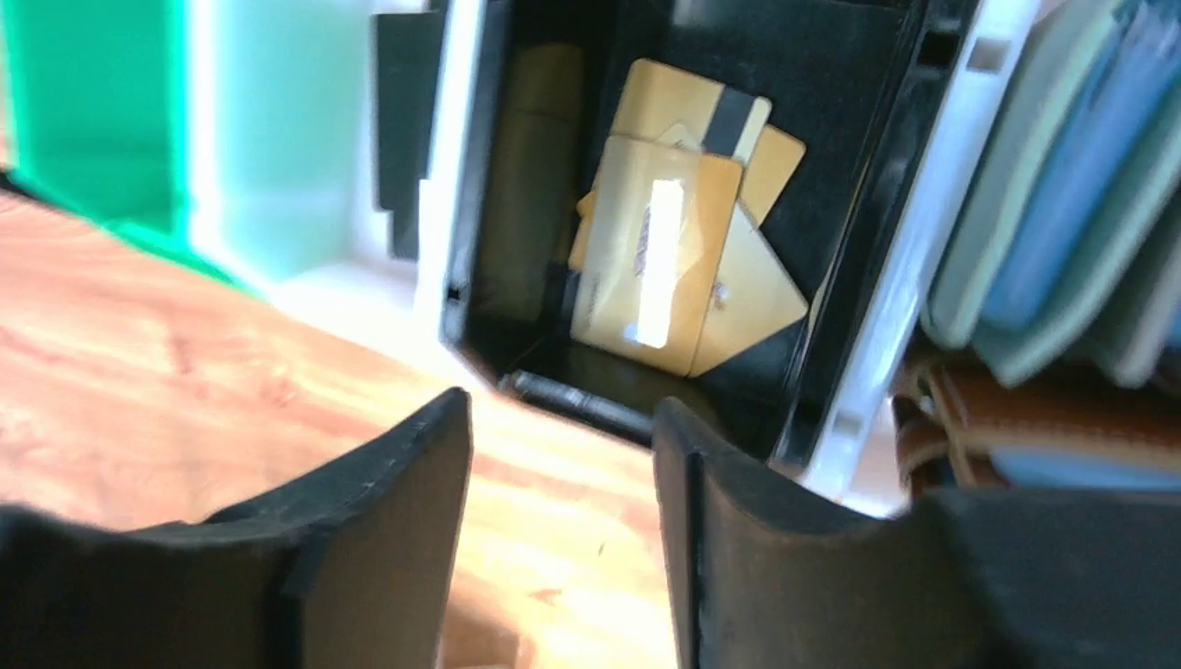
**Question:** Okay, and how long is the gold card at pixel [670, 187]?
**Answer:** About 85 millimetres

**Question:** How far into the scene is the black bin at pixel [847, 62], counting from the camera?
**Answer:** About 196 millimetres

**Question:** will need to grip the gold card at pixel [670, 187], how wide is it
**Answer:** About 54 millimetres

